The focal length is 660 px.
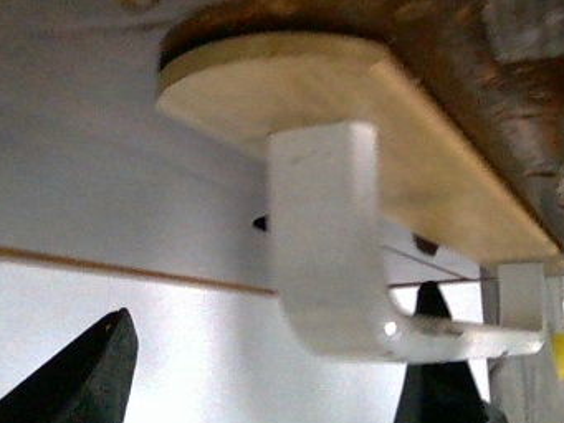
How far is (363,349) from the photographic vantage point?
86mm

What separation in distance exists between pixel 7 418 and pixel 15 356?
145 millimetres

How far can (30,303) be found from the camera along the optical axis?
0.222m

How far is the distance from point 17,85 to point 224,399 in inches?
10.12

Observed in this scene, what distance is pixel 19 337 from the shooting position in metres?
0.217

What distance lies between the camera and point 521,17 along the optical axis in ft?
0.210

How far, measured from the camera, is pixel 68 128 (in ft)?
0.300

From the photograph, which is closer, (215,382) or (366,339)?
(366,339)

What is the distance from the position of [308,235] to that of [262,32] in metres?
0.025

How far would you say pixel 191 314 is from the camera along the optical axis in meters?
0.300

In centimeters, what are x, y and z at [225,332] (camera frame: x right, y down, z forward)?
(-2.6, 5.8, 32.1)

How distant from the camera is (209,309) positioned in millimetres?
311

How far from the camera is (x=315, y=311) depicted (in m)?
0.082

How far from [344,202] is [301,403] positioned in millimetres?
324

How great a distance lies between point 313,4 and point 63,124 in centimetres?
4.5

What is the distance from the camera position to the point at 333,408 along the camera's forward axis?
414 mm

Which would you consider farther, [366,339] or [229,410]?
[229,410]

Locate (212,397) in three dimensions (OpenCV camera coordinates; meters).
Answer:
(-0.031, 0.084, 0.308)

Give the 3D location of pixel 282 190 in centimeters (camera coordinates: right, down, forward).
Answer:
(0.0, -0.3, 7.9)

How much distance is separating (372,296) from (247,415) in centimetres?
26.8
